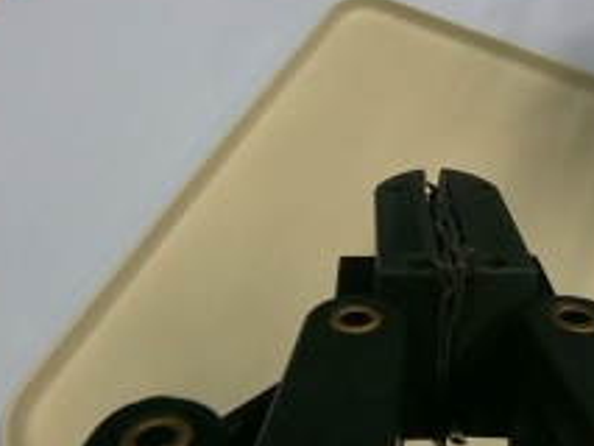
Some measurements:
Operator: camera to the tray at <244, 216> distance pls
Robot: It's 0.359 m away.
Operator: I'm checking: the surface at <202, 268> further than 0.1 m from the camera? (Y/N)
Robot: Y.
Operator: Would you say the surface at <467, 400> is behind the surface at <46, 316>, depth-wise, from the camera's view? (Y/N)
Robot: N.
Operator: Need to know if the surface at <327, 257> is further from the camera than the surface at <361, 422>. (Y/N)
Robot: Y.
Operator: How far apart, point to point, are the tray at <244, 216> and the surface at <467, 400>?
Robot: 0.282 m
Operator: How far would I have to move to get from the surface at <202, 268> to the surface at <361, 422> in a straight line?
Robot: They're about 0.289 m apart.
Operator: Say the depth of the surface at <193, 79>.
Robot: About 0.419 m.
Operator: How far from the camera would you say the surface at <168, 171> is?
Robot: Maybe 0.378 m.
